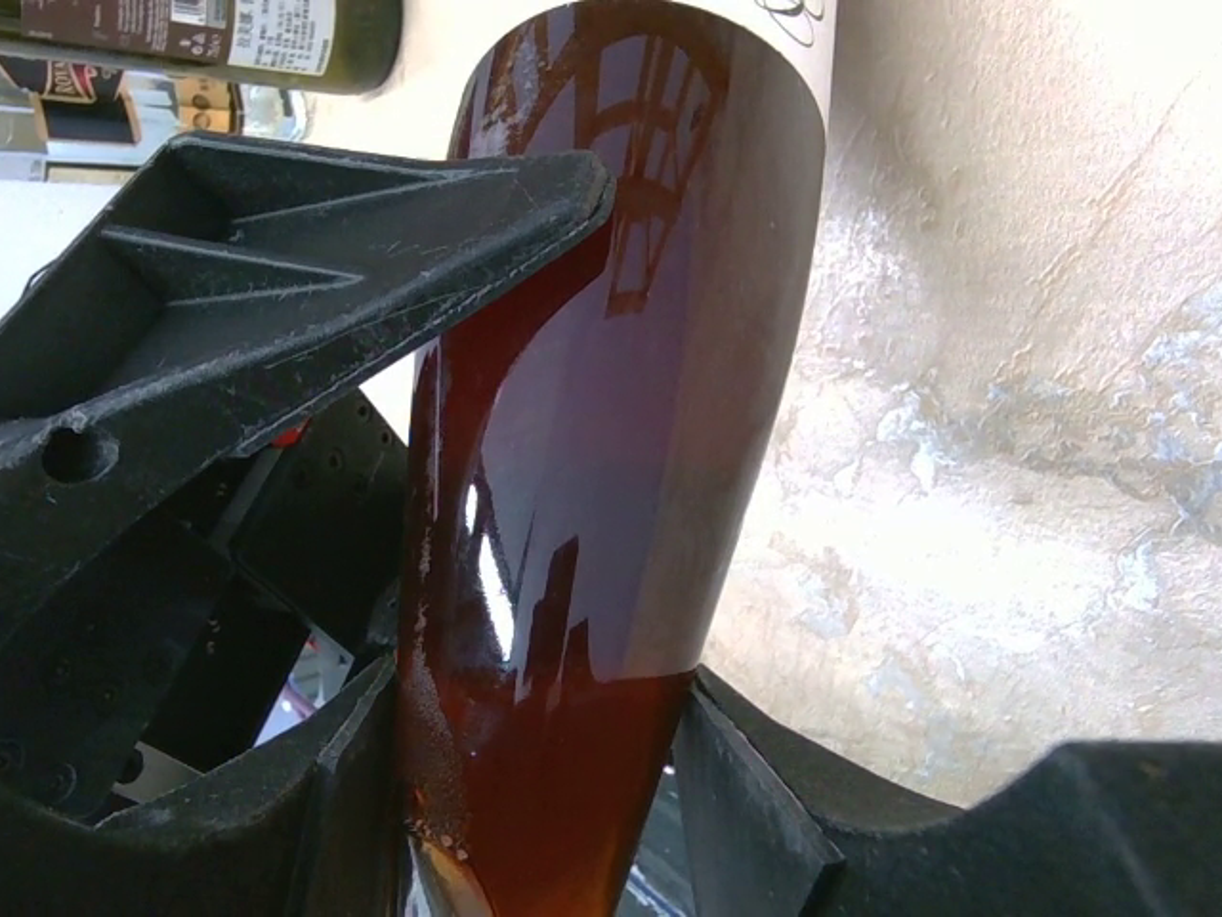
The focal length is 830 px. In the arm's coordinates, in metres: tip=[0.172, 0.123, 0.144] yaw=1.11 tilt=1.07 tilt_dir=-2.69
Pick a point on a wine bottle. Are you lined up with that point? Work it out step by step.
Wine bottle: pixel (69, 119)
Going straight down, the gripper lands at: (946, 553)
Error right in the picture ≈ -0.413 m
Error up in the picture ≈ 0.172 m
Picture right, in the arm's axes = (cos(yaw), sin(yaw)) = (cos(1.11), sin(1.11)) = (0.445, 0.896)
Picture up, in the arm's axes = (-sin(yaw), cos(yaw)) = (-0.896, 0.445)
Move = error right × picture right + error up × picture up = -0.413 × (0.445, 0.896) + 0.172 × (-0.896, 0.445) = (-0.338, -0.294) m
Target = tip + move = (0.172, 0.123) + (-0.338, -0.294) = (-0.166, -0.171) m
Length of the move = √((-0.338)² + (-0.294)²) = 0.448 m
Lined up (within 0.02 m)? 0.448 ≥ 0.02, so no
